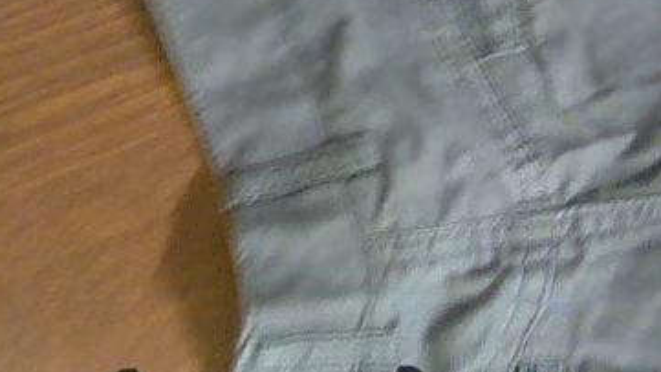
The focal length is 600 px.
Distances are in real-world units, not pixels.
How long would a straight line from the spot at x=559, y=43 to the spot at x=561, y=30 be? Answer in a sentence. My estimate is 0.5 cm.
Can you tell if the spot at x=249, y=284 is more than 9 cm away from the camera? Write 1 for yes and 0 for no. 1
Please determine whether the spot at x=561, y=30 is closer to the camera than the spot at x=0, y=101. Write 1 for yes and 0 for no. 0
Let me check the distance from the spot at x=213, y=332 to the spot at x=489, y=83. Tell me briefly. Roughly 12.5 cm in a straight line.
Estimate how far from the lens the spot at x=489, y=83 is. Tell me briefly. About 20.9 cm.
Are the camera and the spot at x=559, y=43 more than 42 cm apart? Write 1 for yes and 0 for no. 0
